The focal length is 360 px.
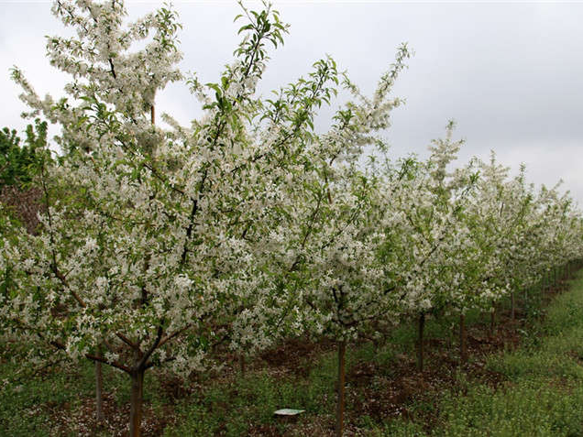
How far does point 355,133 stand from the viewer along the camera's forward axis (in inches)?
278

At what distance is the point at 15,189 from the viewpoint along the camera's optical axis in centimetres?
1427

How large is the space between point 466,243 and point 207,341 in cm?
526

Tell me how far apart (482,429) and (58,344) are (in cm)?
756

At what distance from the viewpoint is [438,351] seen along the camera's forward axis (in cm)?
1170

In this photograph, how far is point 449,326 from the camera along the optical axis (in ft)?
38.7

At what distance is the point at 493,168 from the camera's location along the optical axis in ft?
49.9

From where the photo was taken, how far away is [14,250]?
4.96 m

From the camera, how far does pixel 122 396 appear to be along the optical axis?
31.0 ft

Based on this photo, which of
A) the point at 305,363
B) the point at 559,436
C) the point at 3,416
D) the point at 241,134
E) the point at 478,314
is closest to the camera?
the point at 241,134

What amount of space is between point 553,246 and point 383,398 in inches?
532

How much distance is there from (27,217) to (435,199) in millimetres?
14512

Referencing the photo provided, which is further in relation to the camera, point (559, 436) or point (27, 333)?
point (559, 436)

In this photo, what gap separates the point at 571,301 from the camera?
1784 cm

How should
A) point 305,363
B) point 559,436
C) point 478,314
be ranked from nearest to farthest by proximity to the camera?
point 559,436 → point 305,363 → point 478,314

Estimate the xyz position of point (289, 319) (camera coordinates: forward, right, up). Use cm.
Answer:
(543, -3, -151)

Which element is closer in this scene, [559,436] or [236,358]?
[559,436]

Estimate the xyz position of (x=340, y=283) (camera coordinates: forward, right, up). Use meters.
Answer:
(6.22, 0.85, -1.12)

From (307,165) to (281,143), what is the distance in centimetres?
70

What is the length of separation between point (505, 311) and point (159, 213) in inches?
739

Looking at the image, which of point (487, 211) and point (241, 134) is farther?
point (487, 211)

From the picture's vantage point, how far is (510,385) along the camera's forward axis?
29.9ft

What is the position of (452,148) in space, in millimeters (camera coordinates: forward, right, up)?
(11644, 5272, 2283)
